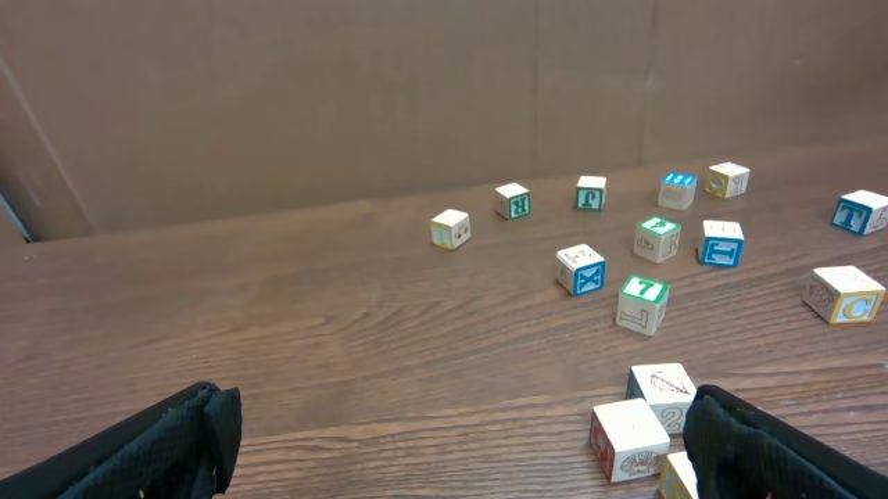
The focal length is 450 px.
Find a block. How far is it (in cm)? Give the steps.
Position in the image: (842, 293)
Endpoints: (844, 266), (844, 322)
Span in the image = 322 - 266 = 56 px
Physical span ~ 4.1 cm
Depth = focal length * physical span / span in the image = 450 * 4.1 / 56 = 32.9 cm
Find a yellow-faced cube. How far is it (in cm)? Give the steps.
Position in the image: (451, 229)
Endpoints: (450, 209), (450, 248)
Span in the image = 248 - 209 = 39 px
Physical span ~ 4.1 cm
Depth = focal length * physical span / span in the image = 450 * 4.1 / 39 = 47.3 cm
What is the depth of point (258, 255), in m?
0.514
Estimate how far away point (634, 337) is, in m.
0.338
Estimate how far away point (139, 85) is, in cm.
55.3
